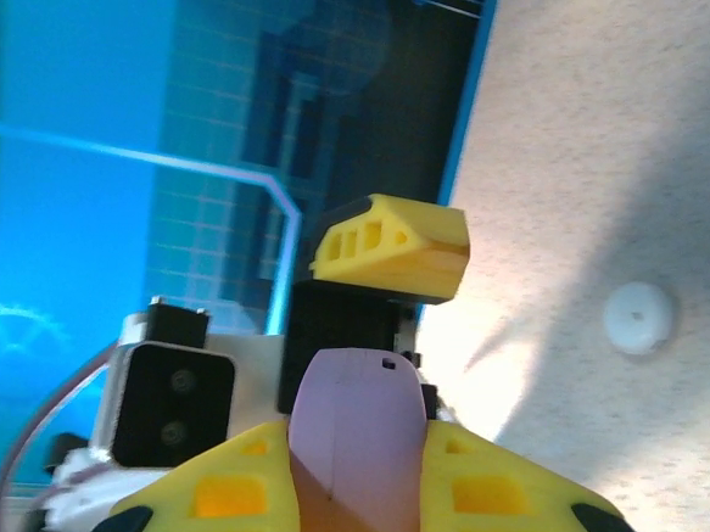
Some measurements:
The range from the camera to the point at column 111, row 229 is 65.7cm.
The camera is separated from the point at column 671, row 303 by 30.9cm.
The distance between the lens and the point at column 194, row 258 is 68.9cm.
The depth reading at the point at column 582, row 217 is 40.7cm.
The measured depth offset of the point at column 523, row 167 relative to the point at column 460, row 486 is 44.3cm.
